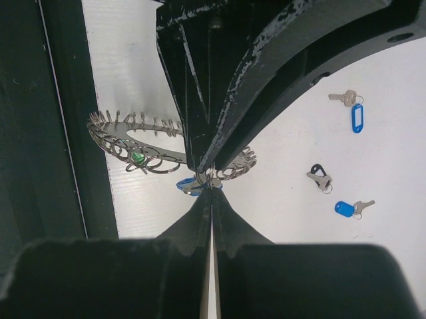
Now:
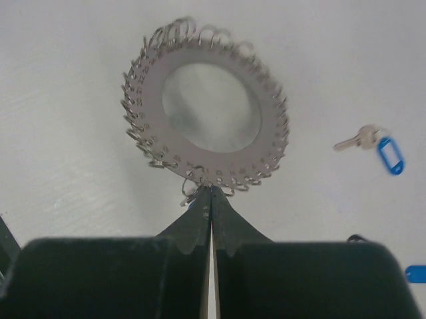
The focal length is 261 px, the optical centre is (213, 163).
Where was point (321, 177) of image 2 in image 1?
[314, 112]
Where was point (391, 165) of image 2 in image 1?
[355, 125]
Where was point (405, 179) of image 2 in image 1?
[359, 139]
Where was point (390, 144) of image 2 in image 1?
[360, 109]
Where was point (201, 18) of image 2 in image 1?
out of view
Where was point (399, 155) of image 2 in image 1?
[362, 120]
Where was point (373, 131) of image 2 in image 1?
[353, 96]
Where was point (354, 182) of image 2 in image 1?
[331, 126]
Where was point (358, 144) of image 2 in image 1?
[343, 100]
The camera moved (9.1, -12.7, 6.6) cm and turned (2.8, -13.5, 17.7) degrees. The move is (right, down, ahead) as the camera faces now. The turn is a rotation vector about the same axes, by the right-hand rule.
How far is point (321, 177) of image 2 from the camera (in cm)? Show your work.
In image 1: (314, 112)
Lens distortion: small
With the camera's turn undone = (314, 112) rotated by (-2.8, 13.5, -17.7) degrees = (369, 78)
Disparity in y = 78 - 177 = -99 px
Pixels from centre = 78 - 163 = -85 px
Depth = (focal length * move down - pixels from centre * move ahead) / disparity = (261 * (-12.7) - (-85) * 6.6) / (-99) = (-3314.7 - (-561)) / (-99) = -2753.7 / (-99) = 27.8 cm
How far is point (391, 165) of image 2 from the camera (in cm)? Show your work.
In image 1: (355, 125)
Lens distortion: small
With the camera's turn undone = (355, 125) rotated by (-2.8, 13.5, -17.7) degrees = (424, 74)
Disparity in y = 74 - 165 = -91 px
Pixels from centre = 74 - 163 = -89 px
Depth = (focal length * move down - pixels from centre * move ahead) / disparity = (261 * (-12.7) - (-89) * 6.6) / (-91) = (-3314.7 - (-587.4)) / (-91) = -2727.3 / (-91) = 30.0 cm
